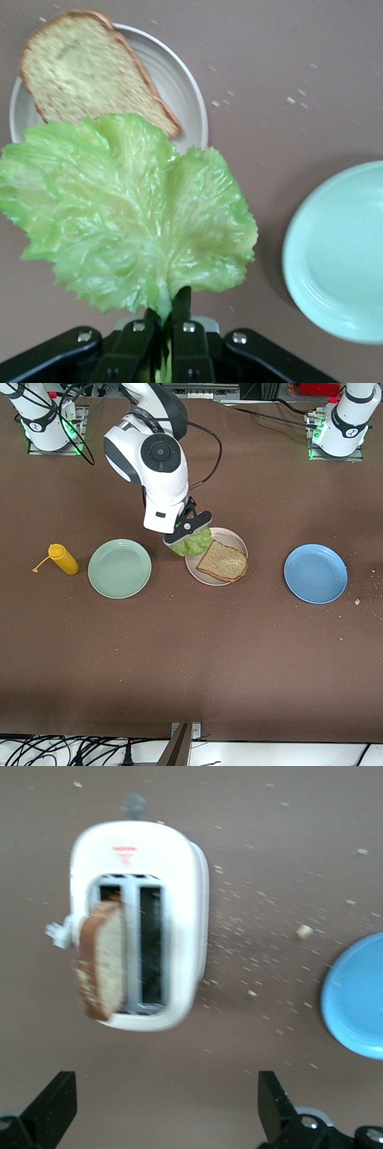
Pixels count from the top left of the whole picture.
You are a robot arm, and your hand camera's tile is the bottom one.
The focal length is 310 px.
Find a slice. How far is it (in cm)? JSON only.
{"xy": [103, 961], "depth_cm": 27.1}
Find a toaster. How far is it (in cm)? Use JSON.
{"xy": [177, 877], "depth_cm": 30.1}
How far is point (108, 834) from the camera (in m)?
0.295
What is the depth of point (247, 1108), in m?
0.544
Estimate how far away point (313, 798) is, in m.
0.413
